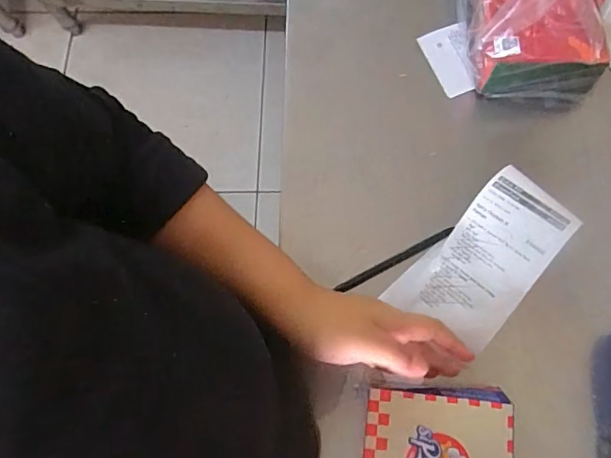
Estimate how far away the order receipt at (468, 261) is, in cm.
41.6
